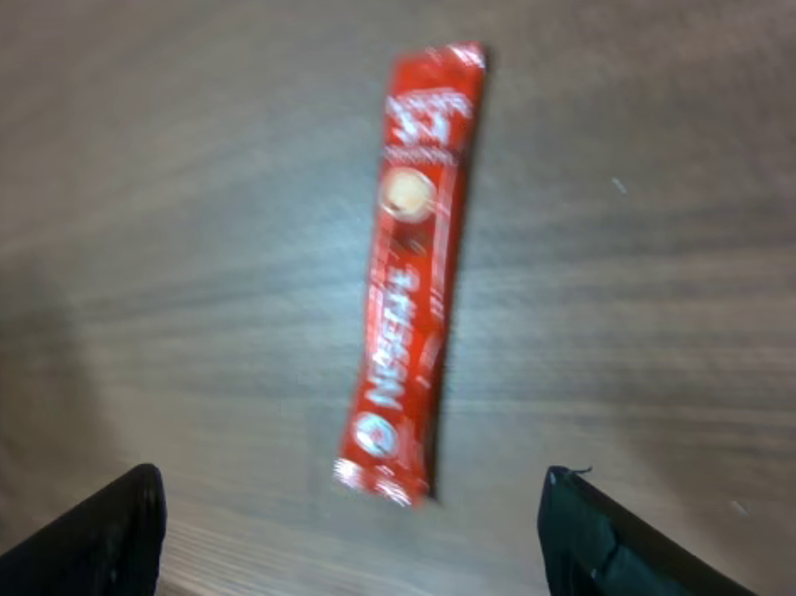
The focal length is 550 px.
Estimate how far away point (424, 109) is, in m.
0.191
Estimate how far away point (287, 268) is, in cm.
23.3
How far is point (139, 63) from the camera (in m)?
0.301
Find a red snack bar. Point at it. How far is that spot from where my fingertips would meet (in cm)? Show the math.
Where the fingertips would meet: pixel (350, 491), depth ≈ 9.5 cm
Red snack bar: pixel (434, 95), depth ≈ 19.0 cm
Forward = object depth − fingertip depth = 19.0 − 9.5 = 9.5 cm
Right of the fingertips ≈ 2.9 cm
Down from the fingertips ≈ -10.2 cm
Total distance = √(forward² + right² + down²) = √(9.5² + 2.9² + (-10.2)²) = 14.2 cm
